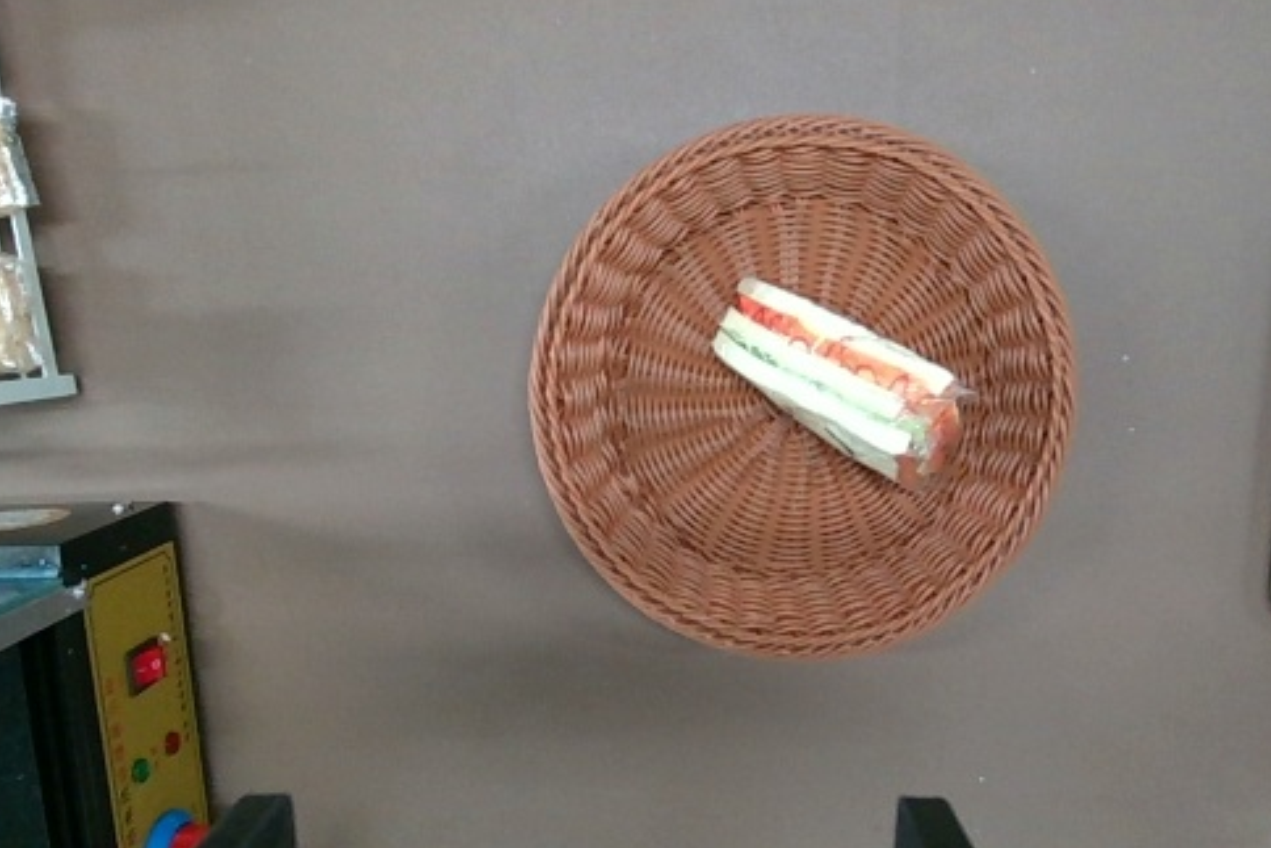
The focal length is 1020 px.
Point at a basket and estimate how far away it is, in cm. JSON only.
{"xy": [644, 476], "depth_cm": 60.2}
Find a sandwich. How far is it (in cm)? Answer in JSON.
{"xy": [844, 379], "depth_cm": 53.1}
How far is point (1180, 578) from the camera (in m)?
0.62
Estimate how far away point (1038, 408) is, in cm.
56.2
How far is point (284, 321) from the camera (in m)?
0.60
